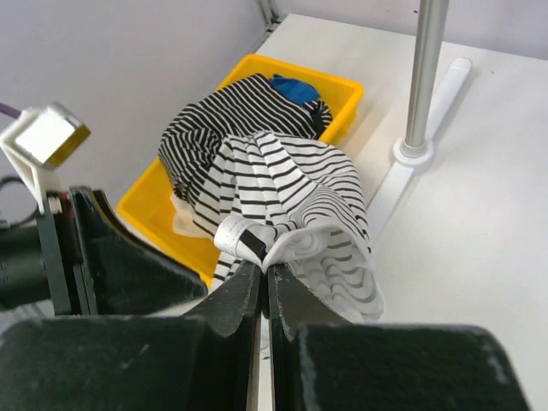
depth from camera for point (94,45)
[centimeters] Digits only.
53.5
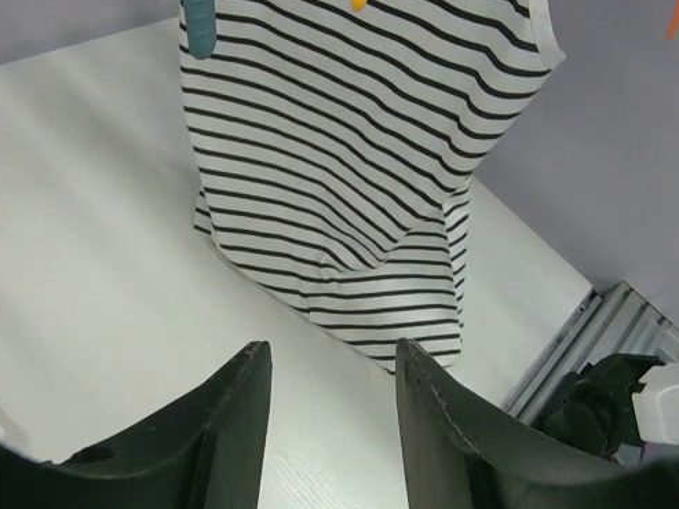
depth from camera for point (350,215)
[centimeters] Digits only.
53.1
